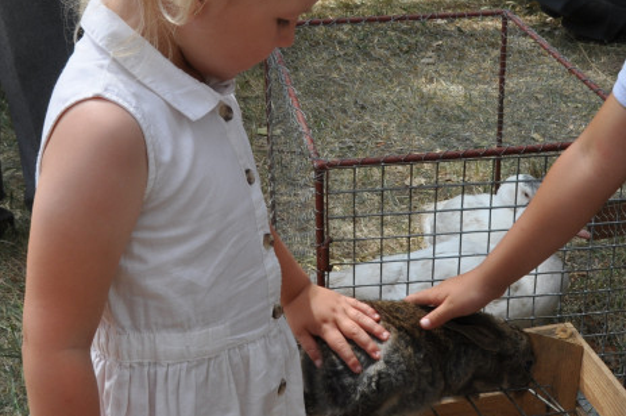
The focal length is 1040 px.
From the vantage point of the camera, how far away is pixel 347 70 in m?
4.91

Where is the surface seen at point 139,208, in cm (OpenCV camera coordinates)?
(-21, 0, 129)

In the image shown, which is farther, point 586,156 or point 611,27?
point 611,27

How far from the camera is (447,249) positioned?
2822 mm

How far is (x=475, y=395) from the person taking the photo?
2084 mm

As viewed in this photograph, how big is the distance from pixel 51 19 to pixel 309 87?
1892 millimetres

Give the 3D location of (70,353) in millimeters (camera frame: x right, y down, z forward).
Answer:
(-285, 170, 1253)

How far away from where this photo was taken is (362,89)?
4710 millimetres

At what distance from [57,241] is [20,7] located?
1838 millimetres

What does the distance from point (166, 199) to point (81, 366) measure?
23 cm

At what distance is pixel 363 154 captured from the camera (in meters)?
4.05

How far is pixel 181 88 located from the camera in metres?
1.32

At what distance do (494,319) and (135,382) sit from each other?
0.87 meters

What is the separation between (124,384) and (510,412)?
1076 millimetres

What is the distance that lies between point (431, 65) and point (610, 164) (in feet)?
10.9

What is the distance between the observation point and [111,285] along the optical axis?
1.37 metres

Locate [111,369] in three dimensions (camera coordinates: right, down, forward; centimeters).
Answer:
(-27, 22, 144)

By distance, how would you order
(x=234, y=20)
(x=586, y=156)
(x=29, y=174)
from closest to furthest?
(x=234, y=20)
(x=586, y=156)
(x=29, y=174)

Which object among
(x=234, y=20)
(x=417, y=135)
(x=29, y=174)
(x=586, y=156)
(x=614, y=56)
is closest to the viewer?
(x=234, y=20)

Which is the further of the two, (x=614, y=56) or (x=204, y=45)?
(x=614, y=56)

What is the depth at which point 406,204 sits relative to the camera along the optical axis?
3.65m

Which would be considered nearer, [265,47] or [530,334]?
[265,47]

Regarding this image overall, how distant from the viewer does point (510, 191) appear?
3034mm
